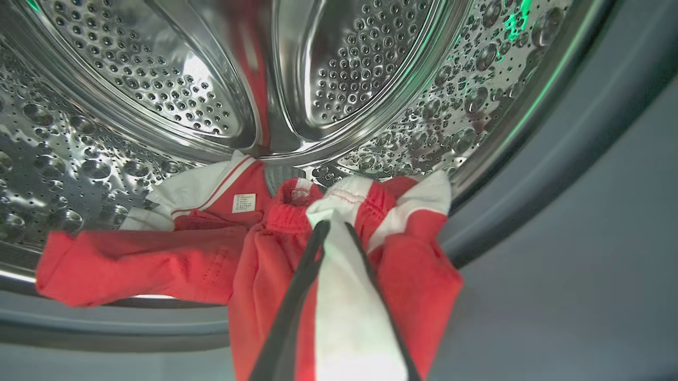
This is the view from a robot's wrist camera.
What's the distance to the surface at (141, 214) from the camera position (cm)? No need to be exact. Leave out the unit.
25
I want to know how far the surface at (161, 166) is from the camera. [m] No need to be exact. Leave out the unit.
0.32
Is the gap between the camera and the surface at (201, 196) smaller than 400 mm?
Yes.
